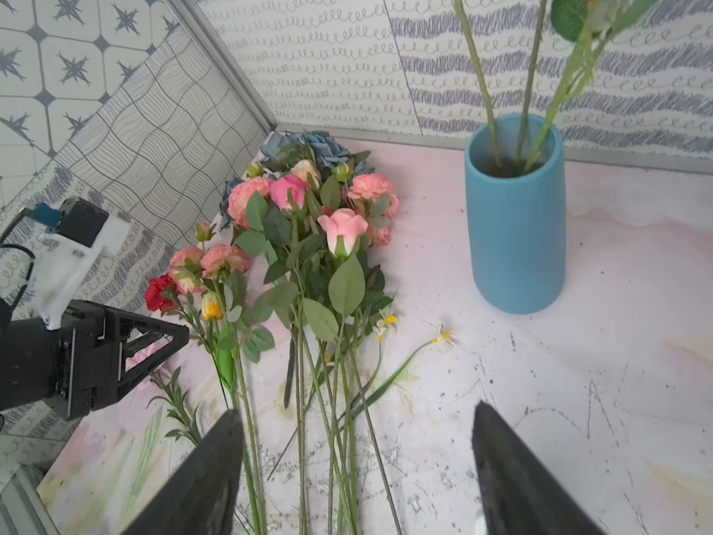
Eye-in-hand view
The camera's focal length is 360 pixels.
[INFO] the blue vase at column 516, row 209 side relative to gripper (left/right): right
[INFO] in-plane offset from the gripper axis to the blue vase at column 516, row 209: right 5 inches, down 1 inch
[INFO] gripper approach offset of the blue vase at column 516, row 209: 8 inches
